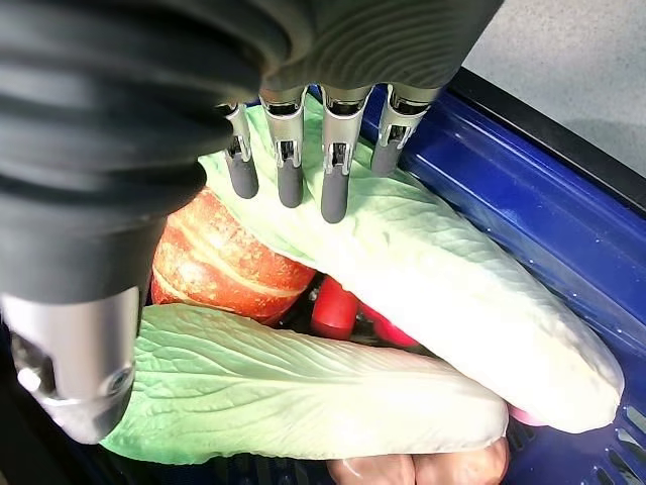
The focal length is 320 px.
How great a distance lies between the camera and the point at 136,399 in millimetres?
174

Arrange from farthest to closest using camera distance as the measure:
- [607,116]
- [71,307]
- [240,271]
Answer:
[607,116], [240,271], [71,307]

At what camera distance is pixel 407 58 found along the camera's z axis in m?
0.071

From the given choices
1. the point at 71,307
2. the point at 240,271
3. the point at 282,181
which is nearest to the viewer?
the point at 71,307

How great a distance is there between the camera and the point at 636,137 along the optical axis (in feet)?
1.492

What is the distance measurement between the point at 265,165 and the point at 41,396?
0.120 meters

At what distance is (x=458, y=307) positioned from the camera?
15.8cm

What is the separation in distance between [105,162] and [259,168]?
0.114 meters

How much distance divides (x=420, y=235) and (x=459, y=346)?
0.065m

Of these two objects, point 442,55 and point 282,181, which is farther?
point 282,181

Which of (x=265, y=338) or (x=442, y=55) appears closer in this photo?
(x=442, y=55)

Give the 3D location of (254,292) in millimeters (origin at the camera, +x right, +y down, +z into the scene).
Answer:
(-34, 23, 206)

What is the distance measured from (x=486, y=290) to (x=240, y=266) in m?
0.134

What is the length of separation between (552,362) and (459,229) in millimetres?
80

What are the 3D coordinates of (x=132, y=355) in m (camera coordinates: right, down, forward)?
(-0.043, 0.024, 0.078)

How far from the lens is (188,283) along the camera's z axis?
198 mm

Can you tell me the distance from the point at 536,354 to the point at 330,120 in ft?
0.489

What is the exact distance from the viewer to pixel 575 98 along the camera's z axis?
0.478 metres

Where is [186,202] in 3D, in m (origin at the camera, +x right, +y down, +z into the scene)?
(-0.023, -0.011, 0.061)

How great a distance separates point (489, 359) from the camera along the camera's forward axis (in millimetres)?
166

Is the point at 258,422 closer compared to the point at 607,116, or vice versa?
the point at 258,422

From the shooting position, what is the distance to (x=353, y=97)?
90mm

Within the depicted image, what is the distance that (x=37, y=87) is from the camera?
3.8 cm
